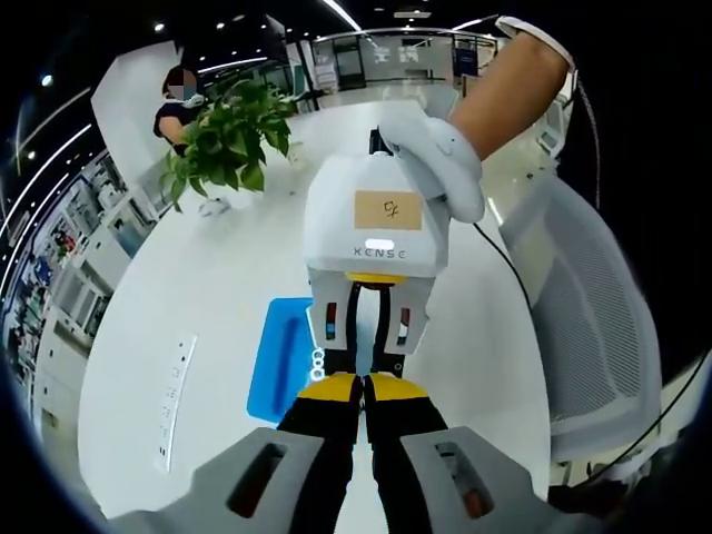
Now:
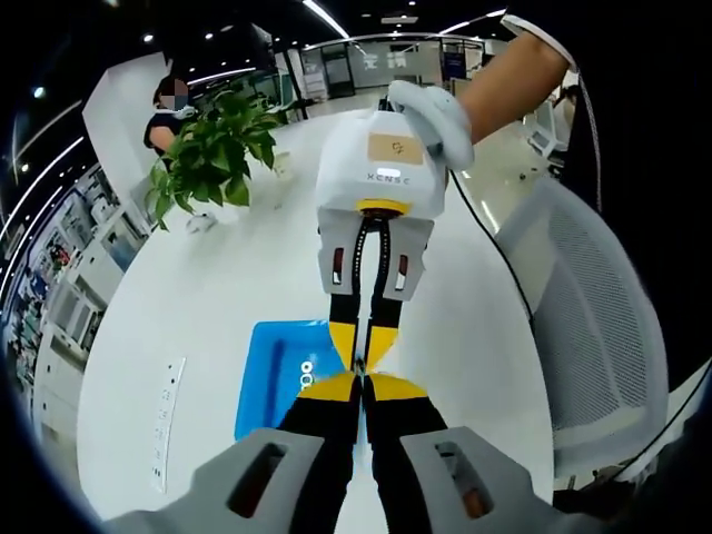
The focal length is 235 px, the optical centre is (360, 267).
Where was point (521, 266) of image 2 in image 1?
[523, 259]
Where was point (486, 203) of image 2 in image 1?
[492, 199]
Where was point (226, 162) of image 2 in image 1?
[244, 148]
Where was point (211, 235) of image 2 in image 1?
[224, 219]
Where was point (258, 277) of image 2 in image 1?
[272, 259]
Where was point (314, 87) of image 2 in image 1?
[324, 78]
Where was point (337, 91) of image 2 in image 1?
[348, 83]
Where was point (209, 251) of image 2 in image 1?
[222, 235]
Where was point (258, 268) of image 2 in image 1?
[272, 251]
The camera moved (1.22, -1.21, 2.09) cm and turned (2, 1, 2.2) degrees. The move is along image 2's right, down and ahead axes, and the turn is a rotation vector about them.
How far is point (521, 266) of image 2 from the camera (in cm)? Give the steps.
In image 1: (523, 259)
Lens distortion: too large to triangulate
Depth by eye: about 34.0 cm
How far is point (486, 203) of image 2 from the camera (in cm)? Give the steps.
In image 1: (492, 199)
Lens distortion: too large to triangulate
Depth by eye: about 160.7 cm
